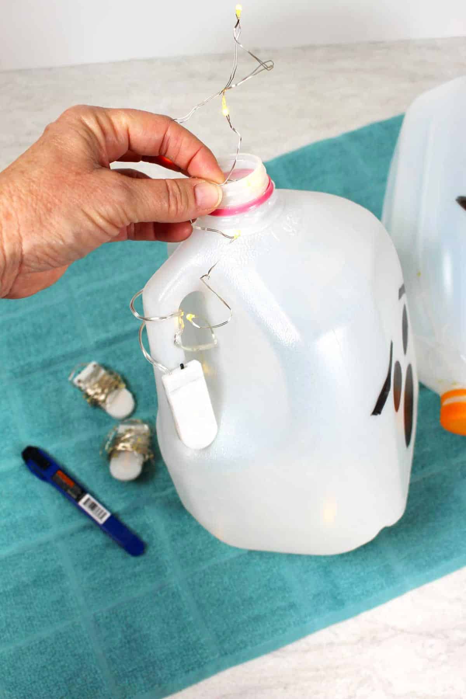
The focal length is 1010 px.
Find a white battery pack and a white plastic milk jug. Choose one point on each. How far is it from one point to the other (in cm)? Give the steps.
White battery pack: pixel (191, 405), depth ≈ 60.5 cm
White plastic milk jug: pixel (285, 370), depth ≈ 59.5 cm
Gap across the image ≈ 6.0 cm
Depth gap = 60.5 - 59.5 = 1.0 cm
Distance = √(gap across the image² + depth gap²) = √(6.0² + 1.0²) = 6.1 cm
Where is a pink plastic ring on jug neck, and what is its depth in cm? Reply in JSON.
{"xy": [246, 206], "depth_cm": 57.8}
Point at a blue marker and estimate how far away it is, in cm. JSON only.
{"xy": [80, 498], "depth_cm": 74.5}
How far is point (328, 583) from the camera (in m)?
0.714
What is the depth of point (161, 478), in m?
0.762
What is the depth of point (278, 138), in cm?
98.2
